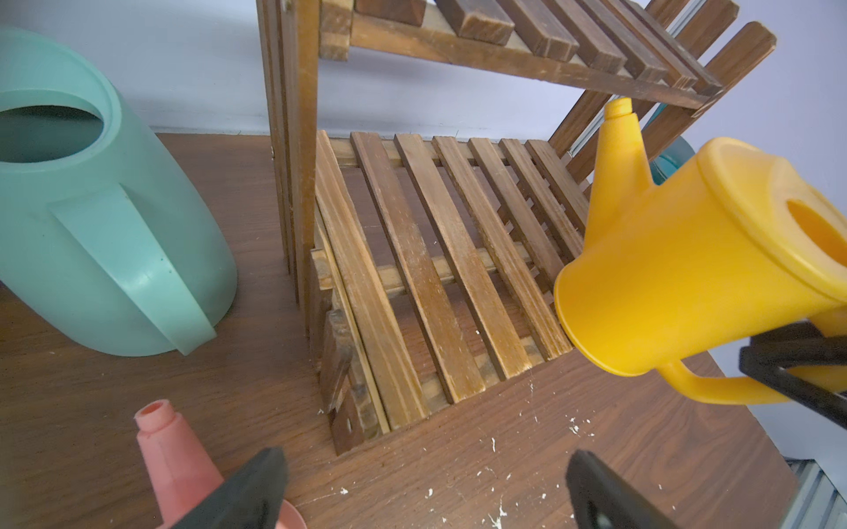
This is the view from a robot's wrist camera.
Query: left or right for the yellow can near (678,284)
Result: right
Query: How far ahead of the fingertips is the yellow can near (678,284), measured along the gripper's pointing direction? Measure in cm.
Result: 7.7cm
